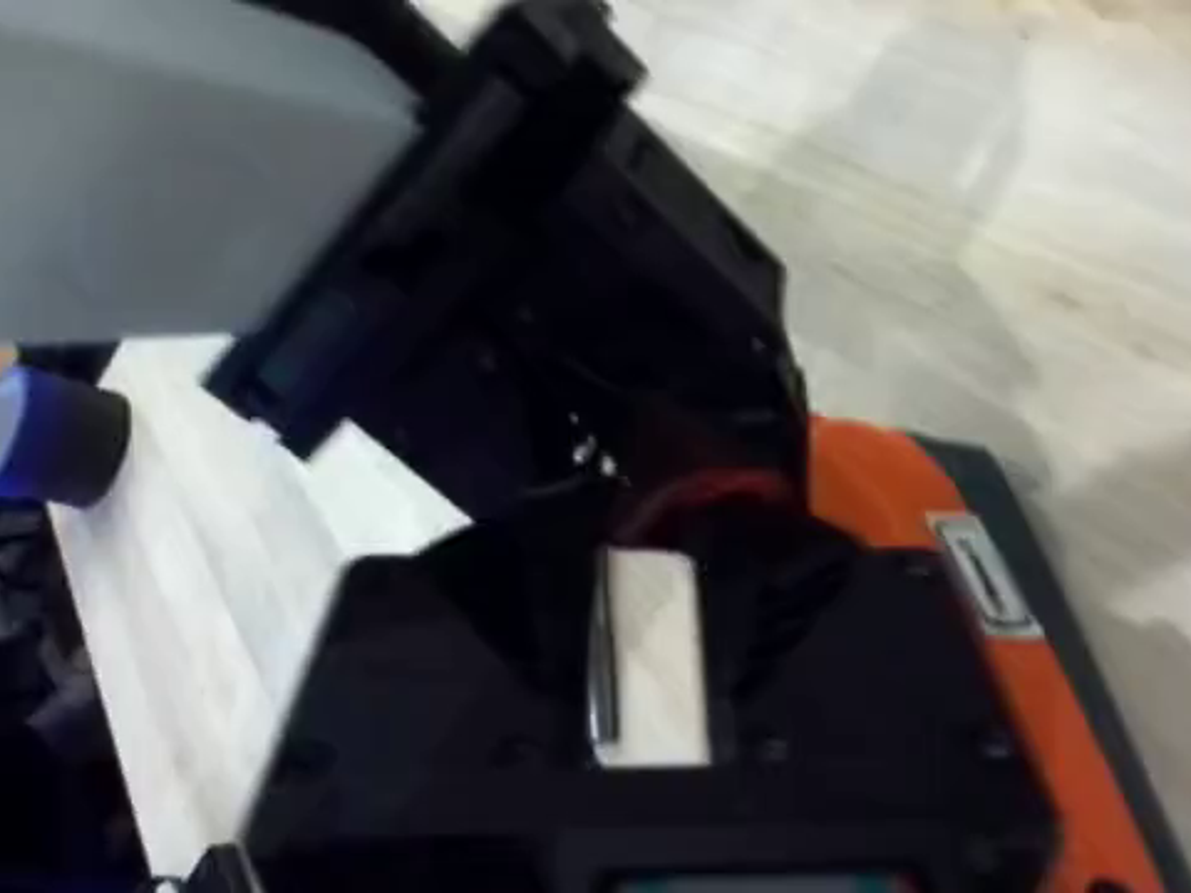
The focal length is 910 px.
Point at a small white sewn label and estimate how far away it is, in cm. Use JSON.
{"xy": [978, 566], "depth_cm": 23.9}
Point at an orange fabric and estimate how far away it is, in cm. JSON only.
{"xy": [879, 484], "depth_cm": 24.5}
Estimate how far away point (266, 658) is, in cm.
50.6
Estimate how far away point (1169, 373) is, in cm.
26.8
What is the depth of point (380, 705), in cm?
13.1
